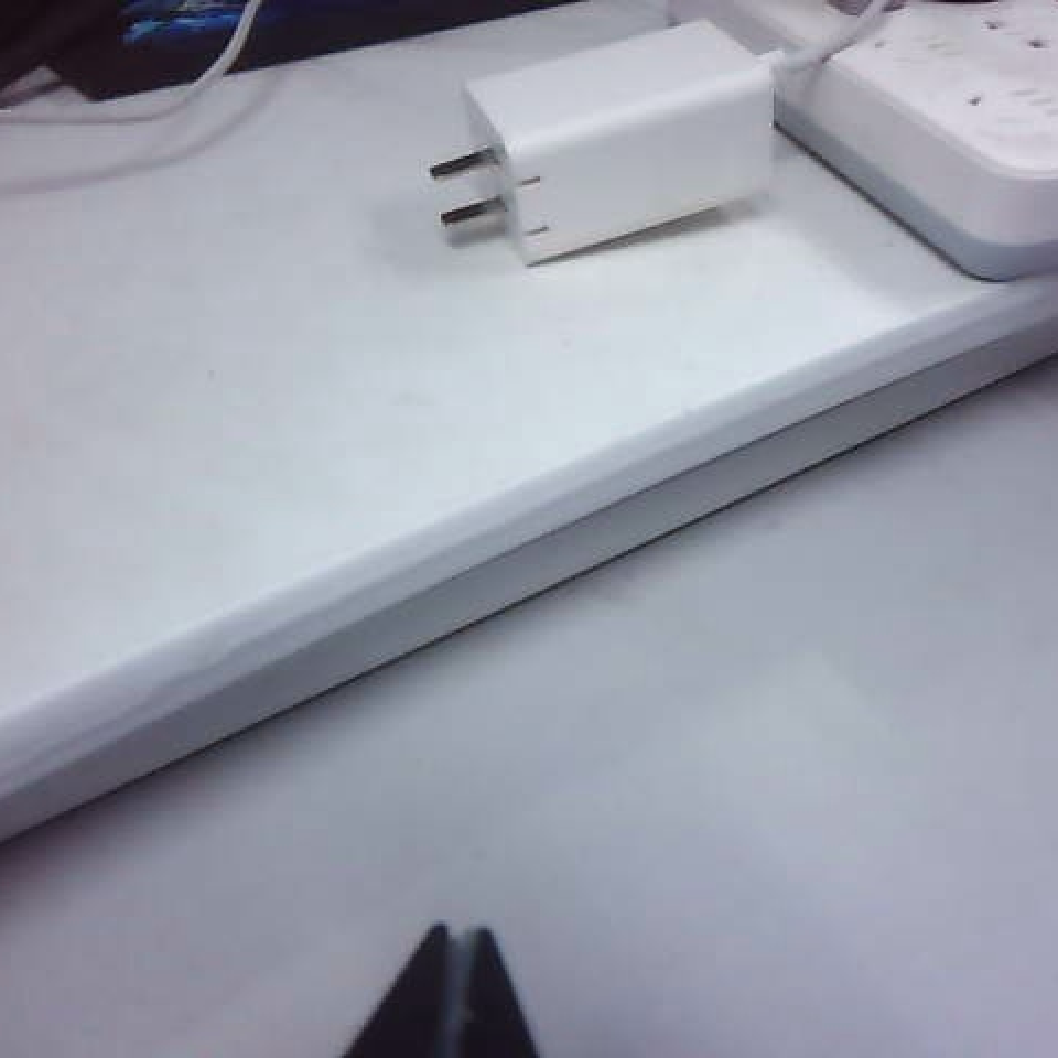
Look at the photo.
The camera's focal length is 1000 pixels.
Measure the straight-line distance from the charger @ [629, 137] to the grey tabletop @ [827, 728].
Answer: 141mm.
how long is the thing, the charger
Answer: 92mm.
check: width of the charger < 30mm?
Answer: No.
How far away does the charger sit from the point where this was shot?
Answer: 234mm.
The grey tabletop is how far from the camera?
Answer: 208mm.
